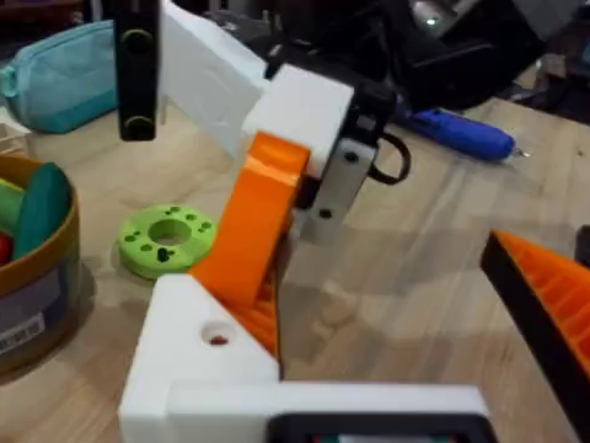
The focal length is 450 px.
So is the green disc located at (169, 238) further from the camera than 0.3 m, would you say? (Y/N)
Y
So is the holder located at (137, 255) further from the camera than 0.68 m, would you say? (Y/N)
N
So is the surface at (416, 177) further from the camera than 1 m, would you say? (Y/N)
N
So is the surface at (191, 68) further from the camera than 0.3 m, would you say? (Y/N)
N
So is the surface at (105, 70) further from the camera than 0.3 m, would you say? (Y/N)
Y
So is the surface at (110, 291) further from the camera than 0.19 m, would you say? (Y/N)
Y
